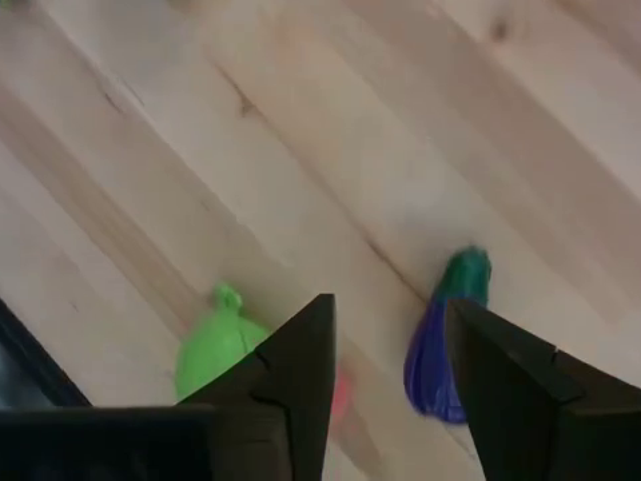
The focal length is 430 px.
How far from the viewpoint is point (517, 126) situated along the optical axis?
0.183m

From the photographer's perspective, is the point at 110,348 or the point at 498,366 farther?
the point at 110,348

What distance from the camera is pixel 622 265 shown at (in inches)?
6.99

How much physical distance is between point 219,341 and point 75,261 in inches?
4.52

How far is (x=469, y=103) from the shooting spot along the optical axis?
7.34 inches

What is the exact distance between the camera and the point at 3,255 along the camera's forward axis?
0.270 m

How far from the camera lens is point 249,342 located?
7.83 inches

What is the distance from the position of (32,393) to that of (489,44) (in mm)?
314

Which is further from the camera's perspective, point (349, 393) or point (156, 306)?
point (156, 306)

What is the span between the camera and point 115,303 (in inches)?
9.93

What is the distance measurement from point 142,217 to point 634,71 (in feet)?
0.799

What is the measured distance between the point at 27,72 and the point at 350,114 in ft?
0.598

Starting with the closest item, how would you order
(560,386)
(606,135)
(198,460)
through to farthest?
(198,460) → (560,386) → (606,135)

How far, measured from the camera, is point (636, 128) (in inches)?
6.78

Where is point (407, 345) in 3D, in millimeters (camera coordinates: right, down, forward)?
(42, 50, 206)

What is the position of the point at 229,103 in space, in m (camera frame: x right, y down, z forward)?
(-0.044, -0.067, 0.218)

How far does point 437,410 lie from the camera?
0.601 feet
